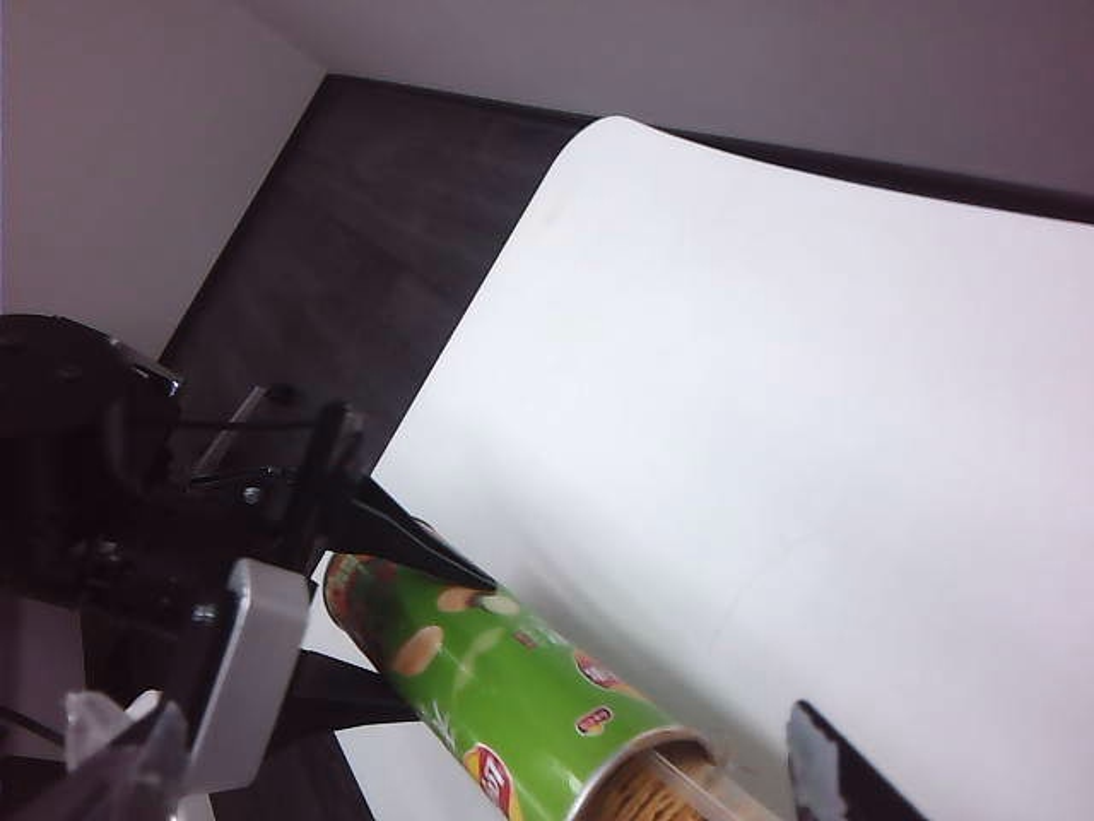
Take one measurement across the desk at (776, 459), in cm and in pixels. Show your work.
Actual size ≈ 29.4 cm
Opposite edges: (713, 736), (840, 184)
Size in pixels = sqrt((840 - 713)^2 + (736 - 184)^2) = 566 px
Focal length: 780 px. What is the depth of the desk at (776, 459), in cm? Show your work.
Distance from the camera = focal length * actual size / size in pixels = 780 * 29.4 / 566 = 40.5 cm
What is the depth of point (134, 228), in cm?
291.9
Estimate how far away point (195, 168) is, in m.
2.973
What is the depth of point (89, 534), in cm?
28.6
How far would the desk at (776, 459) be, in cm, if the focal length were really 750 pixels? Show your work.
Distance from the camera = focal length * actual size / size in pixels = 750 * 29.4 / 566 = 39.0 cm
